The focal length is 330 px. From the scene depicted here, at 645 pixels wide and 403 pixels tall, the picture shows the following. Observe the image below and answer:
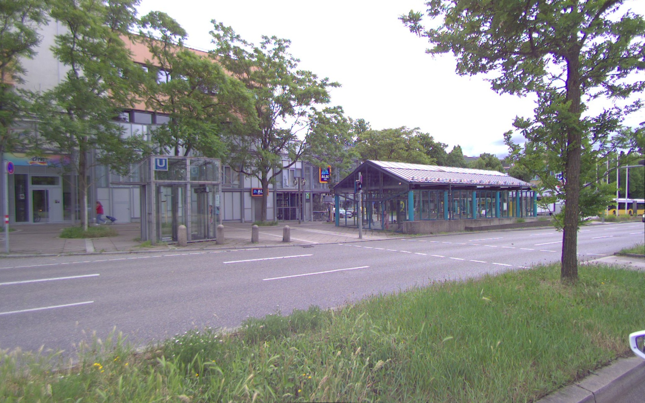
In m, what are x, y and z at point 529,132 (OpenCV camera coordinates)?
(3.40, -1.15, 5.51)

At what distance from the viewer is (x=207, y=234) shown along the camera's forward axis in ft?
49.8

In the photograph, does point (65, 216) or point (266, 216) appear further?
point (266, 216)

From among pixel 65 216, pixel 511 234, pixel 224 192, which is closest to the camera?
pixel 511 234

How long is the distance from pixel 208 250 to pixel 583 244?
13.8 m

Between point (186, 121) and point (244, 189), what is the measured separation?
48.0 ft

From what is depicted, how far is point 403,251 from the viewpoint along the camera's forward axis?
10981 millimetres

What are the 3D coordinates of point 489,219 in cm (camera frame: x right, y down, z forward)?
(1244, 114, 2501)

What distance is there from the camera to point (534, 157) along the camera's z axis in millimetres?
6043

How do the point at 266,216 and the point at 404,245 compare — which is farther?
the point at 266,216

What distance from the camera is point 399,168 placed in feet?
70.6

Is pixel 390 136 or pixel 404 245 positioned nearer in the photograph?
pixel 404 245

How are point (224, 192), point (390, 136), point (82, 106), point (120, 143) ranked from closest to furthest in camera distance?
point (82, 106)
point (120, 143)
point (224, 192)
point (390, 136)

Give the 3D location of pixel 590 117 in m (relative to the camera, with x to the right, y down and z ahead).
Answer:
(3.83, -1.19, 4.76)

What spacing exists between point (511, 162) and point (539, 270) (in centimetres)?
206

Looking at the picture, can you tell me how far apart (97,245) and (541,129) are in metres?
14.0

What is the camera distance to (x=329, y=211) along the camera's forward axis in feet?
103

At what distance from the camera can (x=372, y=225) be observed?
22.5m

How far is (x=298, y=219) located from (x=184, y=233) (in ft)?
51.0

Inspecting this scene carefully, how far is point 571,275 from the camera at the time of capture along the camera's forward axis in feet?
17.2

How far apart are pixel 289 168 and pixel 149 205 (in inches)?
837

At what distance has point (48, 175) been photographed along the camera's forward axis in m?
27.4

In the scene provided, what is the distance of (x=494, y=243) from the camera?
42.9 ft
